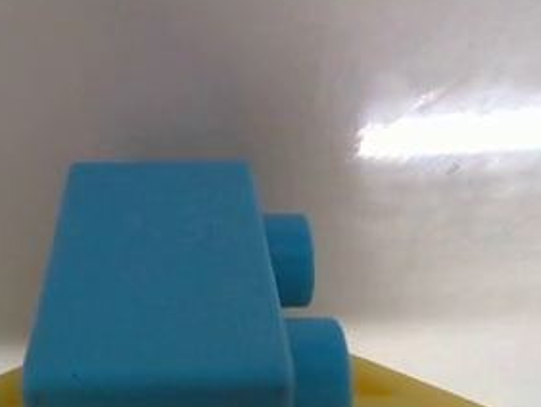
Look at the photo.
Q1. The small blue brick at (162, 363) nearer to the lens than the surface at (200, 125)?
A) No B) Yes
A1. B

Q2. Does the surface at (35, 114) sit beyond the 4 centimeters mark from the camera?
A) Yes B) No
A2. A

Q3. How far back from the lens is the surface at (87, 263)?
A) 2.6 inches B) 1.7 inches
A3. A

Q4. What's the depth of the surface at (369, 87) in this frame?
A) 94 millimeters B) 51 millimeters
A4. A

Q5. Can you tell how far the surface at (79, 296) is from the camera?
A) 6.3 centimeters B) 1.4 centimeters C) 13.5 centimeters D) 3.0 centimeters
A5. A

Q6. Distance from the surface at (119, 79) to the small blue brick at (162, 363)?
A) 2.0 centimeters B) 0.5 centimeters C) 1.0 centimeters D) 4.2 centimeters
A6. D

